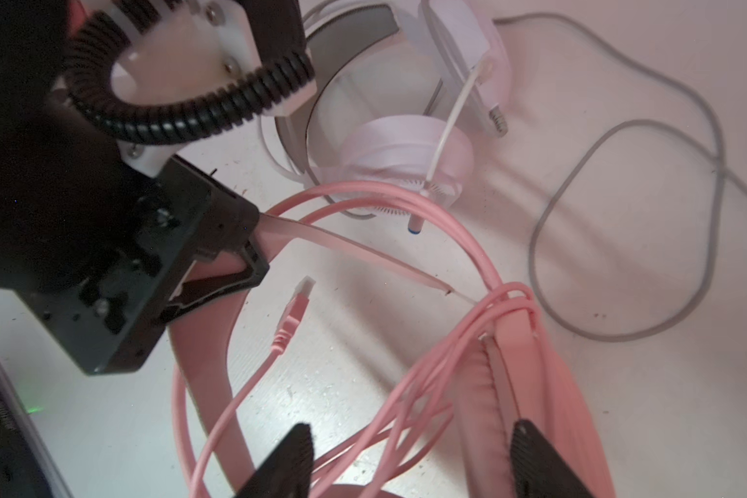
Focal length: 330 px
In tool terms, how much left/right and up/down until the tool tip points at the white headphones at column 419, row 89?
(A) 1.1 centimeters right and 7.7 centimeters down
(B) 1.1 centimeters right and 7.7 centimeters up
Answer:
B
how far ahead of the gripper tips is the white headphones at column 419, row 89 along its axis
(A) 142.7 centimeters
(B) 83.9 centimeters
(C) 49.3 centimeters
(D) 29.0 centimeters
Answer:
D
